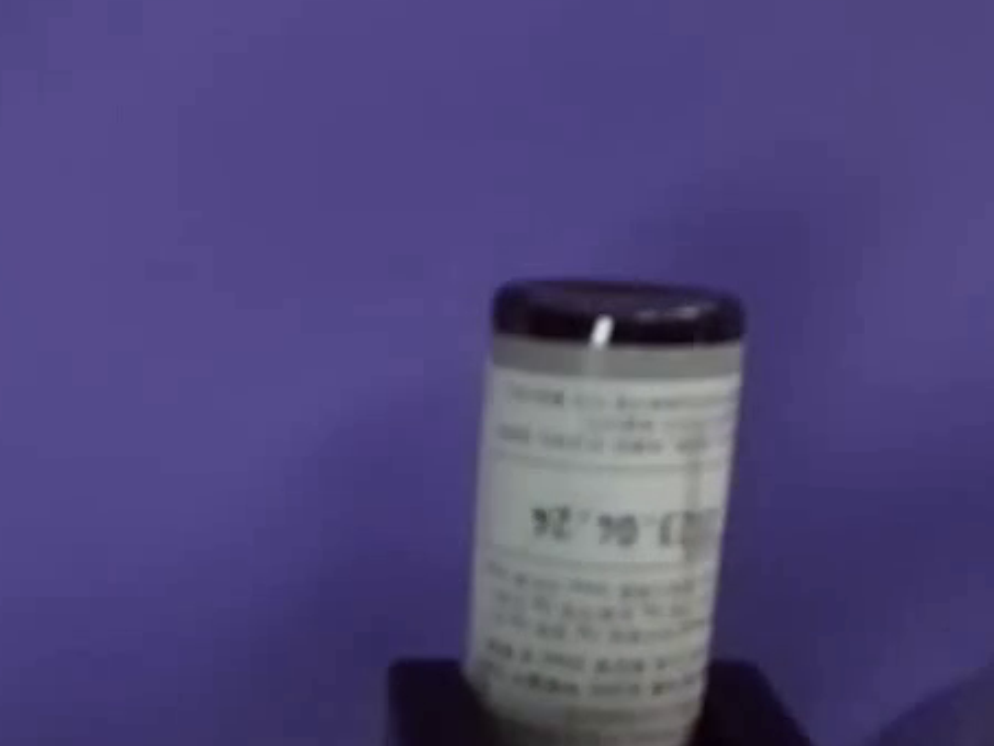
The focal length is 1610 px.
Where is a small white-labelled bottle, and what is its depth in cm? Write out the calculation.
Pixel: (611, 492)
Edge pixels: (464, 647), (706, 671)
Size in the image = √((706 − 464)² + (671 − 647)²) = 243 px
Real size ≈ 2.3 cm
Distance = focal length × real size ÷ size in the image = 1610 × 2.3 ÷ 243 = 15.2 cm
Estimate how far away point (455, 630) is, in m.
0.23
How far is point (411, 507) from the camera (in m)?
0.22
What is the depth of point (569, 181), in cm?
20.0
